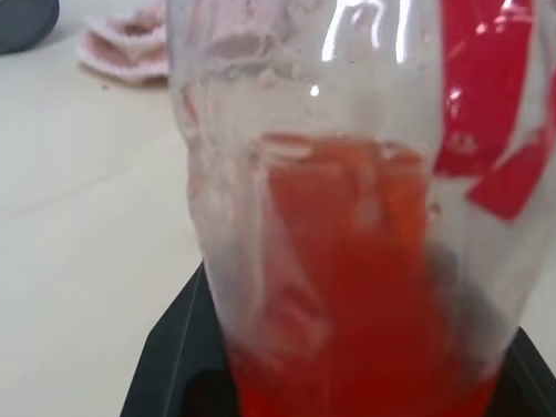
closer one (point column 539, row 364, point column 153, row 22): point column 539, row 364
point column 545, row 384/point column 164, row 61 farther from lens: point column 164, row 61
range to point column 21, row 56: 0.399 meters
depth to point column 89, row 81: 0.351 meters
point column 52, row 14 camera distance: 0.402 meters
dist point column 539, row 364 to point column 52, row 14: 0.465 meters
